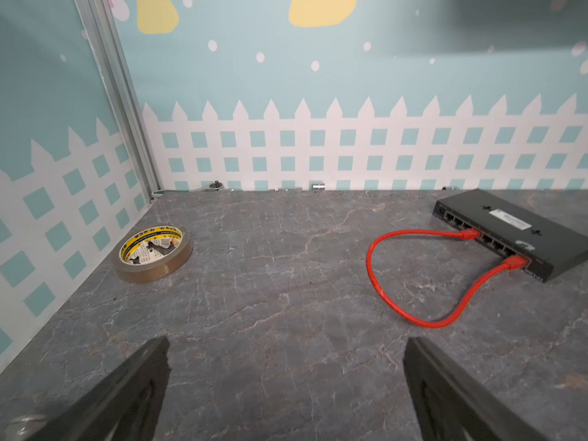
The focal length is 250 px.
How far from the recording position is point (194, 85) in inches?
17.54

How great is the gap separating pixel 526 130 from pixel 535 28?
16.1 cm

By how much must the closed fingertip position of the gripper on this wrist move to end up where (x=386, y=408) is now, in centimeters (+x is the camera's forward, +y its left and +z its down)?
(10.9, -7.8, 9.4)

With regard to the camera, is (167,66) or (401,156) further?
(401,156)

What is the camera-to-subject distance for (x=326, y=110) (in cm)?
46.7

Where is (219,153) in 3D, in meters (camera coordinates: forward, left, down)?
(0.510, 0.157, -0.133)

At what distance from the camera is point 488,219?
1.224ft

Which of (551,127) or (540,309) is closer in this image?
(540,309)

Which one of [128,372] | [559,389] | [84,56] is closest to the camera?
[128,372]

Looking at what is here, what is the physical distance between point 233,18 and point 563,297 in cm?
57.4

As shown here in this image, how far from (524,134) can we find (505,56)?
0.151 m

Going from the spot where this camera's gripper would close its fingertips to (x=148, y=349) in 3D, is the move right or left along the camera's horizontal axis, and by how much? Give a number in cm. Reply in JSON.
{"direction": "left", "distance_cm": 4.6}

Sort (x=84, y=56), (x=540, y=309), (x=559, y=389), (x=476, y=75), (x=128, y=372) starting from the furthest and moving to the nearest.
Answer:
(x=476, y=75)
(x=84, y=56)
(x=540, y=309)
(x=559, y=389)
(x=128, y=372)

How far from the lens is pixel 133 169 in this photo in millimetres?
497

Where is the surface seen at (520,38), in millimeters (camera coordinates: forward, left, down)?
(412, -370, -280)

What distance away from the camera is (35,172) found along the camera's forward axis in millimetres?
299

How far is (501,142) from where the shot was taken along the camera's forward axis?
49.9 cm

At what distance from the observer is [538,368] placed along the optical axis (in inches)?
9.15

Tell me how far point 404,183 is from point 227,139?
1.265 ft

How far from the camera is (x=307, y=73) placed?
436 millimetres

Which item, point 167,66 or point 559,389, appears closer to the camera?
point 559,389

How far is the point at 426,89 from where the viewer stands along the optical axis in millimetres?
450

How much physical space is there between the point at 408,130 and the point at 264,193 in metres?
0.305

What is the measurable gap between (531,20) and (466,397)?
1.907ft

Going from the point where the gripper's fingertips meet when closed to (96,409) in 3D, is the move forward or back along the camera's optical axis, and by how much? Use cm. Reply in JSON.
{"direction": "back", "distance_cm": 3.6}

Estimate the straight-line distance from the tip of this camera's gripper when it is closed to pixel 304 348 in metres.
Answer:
0.163

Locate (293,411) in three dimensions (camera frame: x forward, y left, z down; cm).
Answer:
(20.4, 0.1, 14.5)
